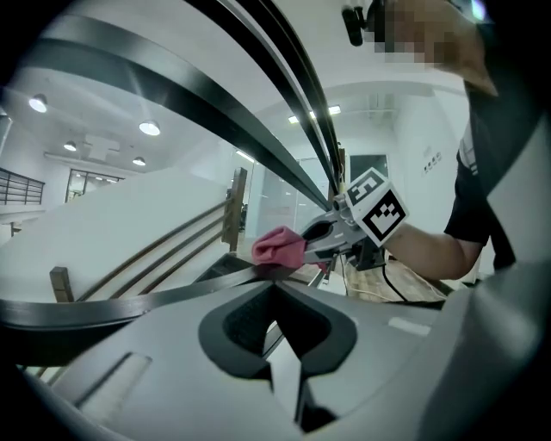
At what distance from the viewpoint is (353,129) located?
2.424 m

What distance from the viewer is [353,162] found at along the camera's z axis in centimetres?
249.3

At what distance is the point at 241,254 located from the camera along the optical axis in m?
1.654

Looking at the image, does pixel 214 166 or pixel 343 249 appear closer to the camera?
pixel 343 249

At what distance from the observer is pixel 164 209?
1.047m

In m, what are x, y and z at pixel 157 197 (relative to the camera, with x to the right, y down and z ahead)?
(-1.103, -0.216, 0.979)

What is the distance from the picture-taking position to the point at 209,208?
4.806ft

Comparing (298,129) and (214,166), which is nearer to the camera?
(214,166)

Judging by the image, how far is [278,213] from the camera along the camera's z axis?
3.357 m

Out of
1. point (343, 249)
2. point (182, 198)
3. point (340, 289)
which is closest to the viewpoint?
point (343, 249)

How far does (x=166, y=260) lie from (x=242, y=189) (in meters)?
1.255

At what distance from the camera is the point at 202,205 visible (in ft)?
4.567

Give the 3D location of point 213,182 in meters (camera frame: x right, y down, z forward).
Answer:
(-0.751, -0.474, 1.491)

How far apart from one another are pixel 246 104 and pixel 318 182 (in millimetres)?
2143

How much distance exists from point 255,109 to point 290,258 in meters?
2.177

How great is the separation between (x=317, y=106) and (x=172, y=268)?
166.4 cm

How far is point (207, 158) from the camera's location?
266.4cm

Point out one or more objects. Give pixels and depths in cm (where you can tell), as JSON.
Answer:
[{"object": "bar", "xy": [173, 296]}, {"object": "wad", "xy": [278, 247], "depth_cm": 20.2}]
